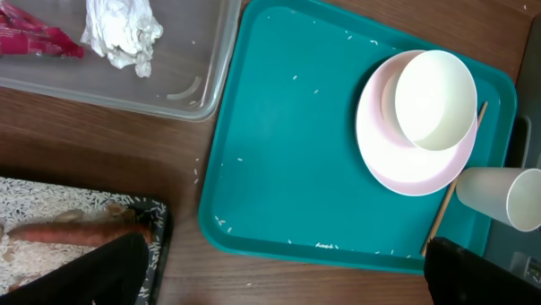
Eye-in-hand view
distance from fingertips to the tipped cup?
~352 millimeters
